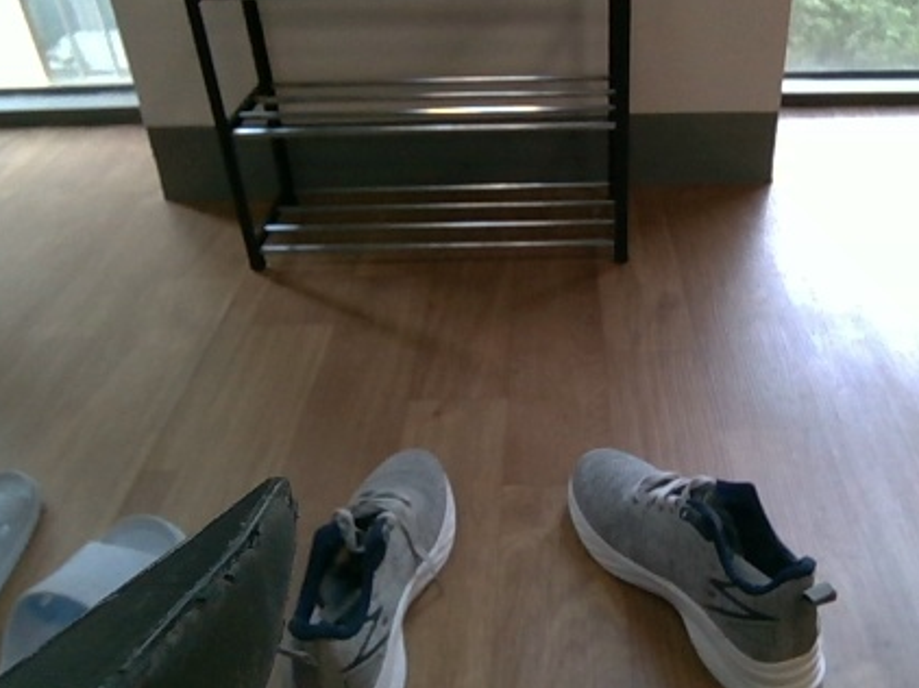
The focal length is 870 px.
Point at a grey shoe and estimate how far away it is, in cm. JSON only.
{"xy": [695, 543], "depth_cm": 64.3}
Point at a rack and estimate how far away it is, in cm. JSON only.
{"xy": [277, 118], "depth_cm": 127.9}
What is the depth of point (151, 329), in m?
1.019
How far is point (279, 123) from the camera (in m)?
1.308
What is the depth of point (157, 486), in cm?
79.5
